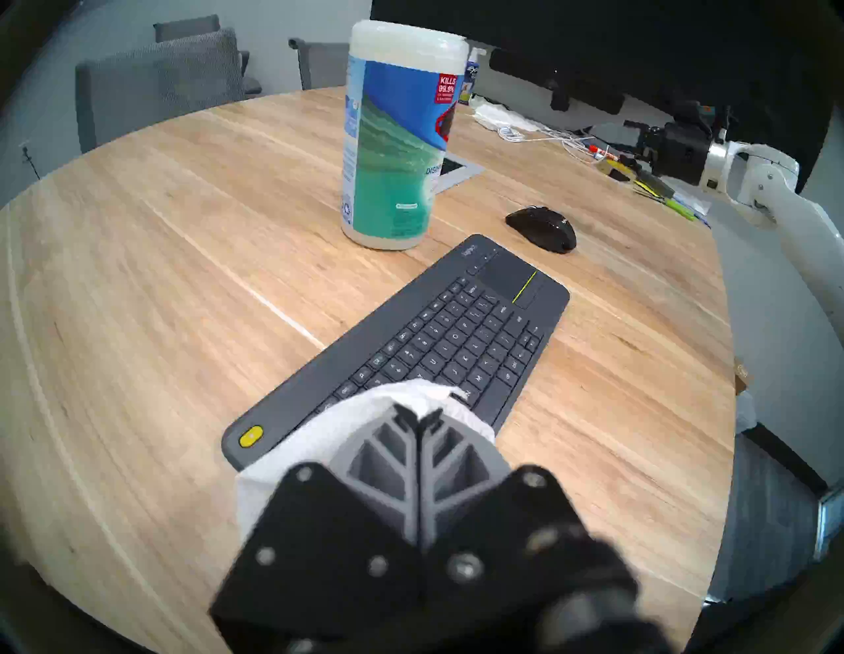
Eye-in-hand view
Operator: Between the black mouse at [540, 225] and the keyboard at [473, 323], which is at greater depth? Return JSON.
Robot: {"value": "black mouse"}
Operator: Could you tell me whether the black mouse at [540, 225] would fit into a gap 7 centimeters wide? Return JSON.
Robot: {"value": true}
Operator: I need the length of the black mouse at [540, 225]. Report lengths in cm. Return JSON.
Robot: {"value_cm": 10.0}
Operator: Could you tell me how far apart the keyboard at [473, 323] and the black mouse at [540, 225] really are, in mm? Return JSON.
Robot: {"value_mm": 230}
